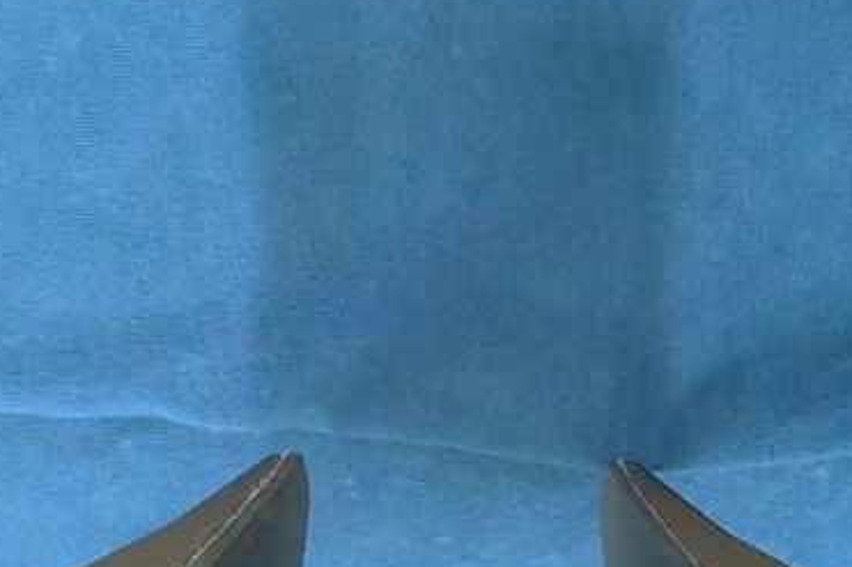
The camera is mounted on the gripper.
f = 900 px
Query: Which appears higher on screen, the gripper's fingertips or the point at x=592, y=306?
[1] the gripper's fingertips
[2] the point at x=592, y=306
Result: [2] the point at x=592, y=306
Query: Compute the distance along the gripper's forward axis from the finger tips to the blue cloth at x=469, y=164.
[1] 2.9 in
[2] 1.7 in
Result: [2] 1.7 in
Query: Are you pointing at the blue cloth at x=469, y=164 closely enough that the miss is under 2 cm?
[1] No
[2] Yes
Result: [1] No
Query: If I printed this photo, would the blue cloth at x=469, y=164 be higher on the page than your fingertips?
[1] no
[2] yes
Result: [2] yes
